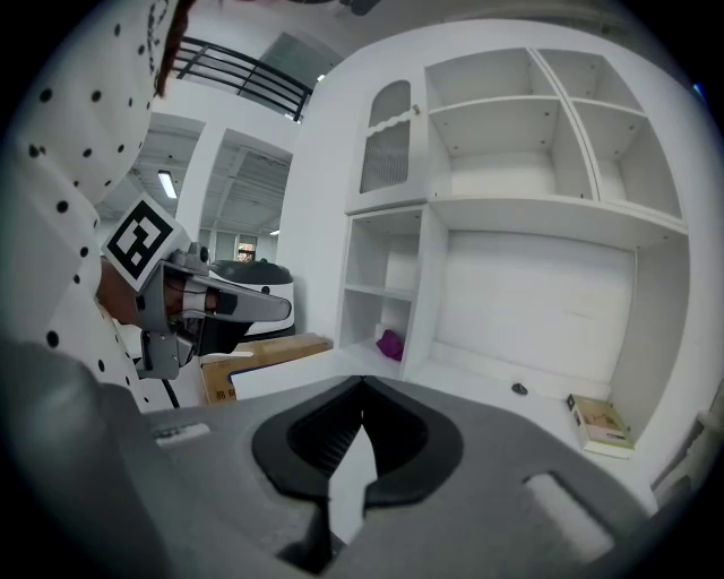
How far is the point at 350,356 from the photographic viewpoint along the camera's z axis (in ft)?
1.881

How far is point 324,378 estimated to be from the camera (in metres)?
0.434

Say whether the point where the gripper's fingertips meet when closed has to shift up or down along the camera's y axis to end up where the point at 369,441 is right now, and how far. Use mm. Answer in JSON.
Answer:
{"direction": "down", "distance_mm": 224}

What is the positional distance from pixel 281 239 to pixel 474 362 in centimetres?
177.9

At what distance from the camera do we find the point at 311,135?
50.79 inches

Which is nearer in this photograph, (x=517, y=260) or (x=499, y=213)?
(x=499, y=213)

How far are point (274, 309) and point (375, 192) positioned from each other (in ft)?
1.513

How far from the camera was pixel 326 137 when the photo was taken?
110.7 centimetres

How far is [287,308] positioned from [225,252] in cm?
643.7

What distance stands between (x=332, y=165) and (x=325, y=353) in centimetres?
119.5

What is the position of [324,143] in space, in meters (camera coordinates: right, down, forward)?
(-0.327, -1.208, 1.124)

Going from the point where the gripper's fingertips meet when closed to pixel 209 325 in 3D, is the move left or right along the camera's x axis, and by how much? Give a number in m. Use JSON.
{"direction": "left", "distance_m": 0.152}

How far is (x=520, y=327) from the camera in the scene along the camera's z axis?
42.4 centimetres

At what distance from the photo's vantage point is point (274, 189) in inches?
105.56

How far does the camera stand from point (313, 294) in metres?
1.129

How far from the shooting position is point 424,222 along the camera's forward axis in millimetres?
398

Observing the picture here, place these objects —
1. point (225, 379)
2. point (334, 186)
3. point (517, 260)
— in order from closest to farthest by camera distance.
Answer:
point (517, 260)
point (225, 379)
point (334, 186)

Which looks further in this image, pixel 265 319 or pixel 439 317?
pixel 439 317

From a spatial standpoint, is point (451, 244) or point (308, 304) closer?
point (451, 244)

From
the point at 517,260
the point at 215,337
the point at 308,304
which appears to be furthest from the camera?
the point at 308,304

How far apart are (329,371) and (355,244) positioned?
16.71 inches

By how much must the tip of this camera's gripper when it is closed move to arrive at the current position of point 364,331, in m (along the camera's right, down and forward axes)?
(0.010, 0.123, 0.607)

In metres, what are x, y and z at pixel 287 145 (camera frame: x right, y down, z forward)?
(-0.851, -1.626, 1.476)

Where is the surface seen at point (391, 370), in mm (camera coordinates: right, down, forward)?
(88, 252, 508)

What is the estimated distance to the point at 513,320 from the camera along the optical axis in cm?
44.1

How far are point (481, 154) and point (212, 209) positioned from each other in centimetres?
496.6

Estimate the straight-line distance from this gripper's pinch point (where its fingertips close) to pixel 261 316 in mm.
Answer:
111
